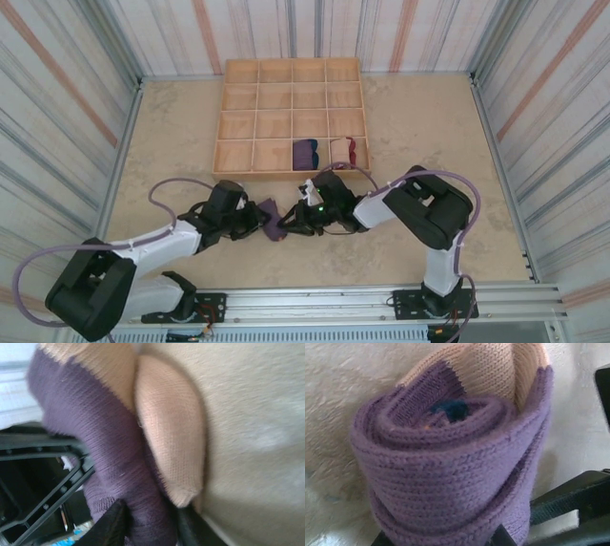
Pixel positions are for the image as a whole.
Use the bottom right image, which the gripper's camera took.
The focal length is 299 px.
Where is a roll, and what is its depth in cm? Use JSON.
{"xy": [447, 463], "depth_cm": 5.8}
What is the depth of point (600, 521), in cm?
11.6
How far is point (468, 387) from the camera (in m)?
0.10
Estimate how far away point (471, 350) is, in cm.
9.5
